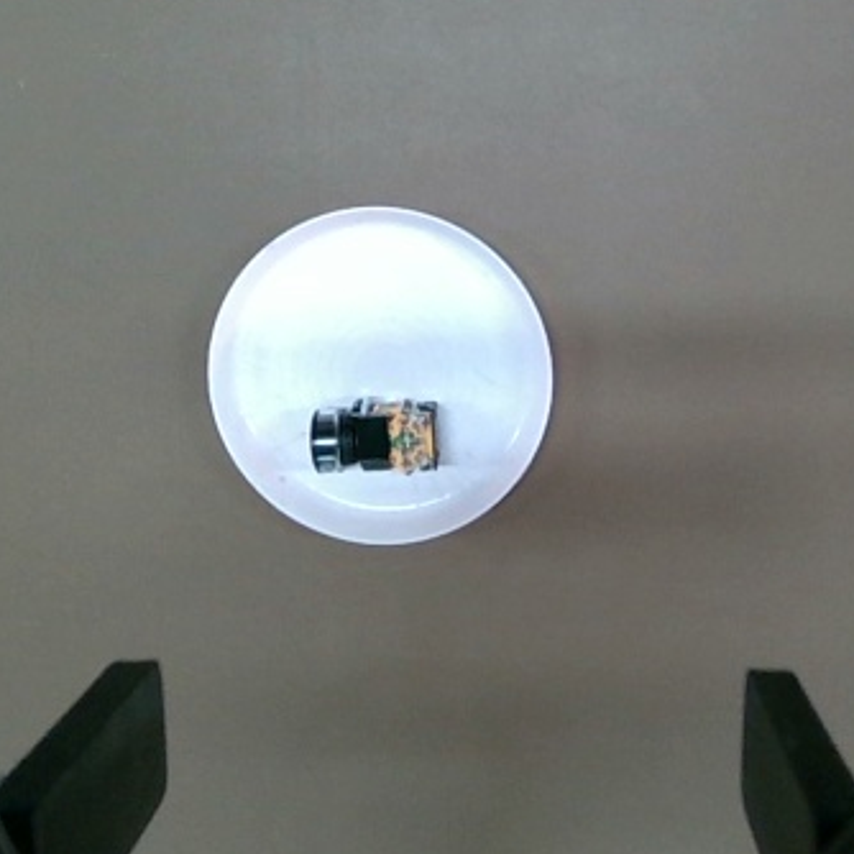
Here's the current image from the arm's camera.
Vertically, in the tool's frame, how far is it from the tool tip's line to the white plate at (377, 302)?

up: 3.3 centimeters

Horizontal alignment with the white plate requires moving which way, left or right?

left

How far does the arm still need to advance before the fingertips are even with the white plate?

38.1 centimeters

